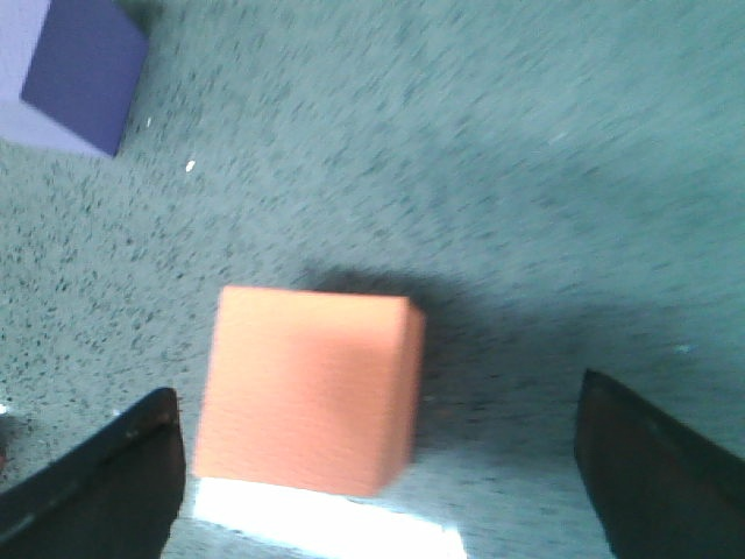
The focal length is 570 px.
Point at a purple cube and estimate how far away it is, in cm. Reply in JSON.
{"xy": [71, 52], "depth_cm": 22.9}
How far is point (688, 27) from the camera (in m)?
0.23
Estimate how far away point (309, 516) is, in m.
0.22
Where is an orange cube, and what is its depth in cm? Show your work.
Position in the image: (309, 408)
Edges: (298, 487), (322, 293)
Size in pixels = √((322 - 298)² + (487 - 293)²) = 195 px
True size ≈ 5.7 cm
Distance = focal length · true size / size in pixels = 570 · 5.7 / 195 = 16.7 cm
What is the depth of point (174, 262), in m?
0.26
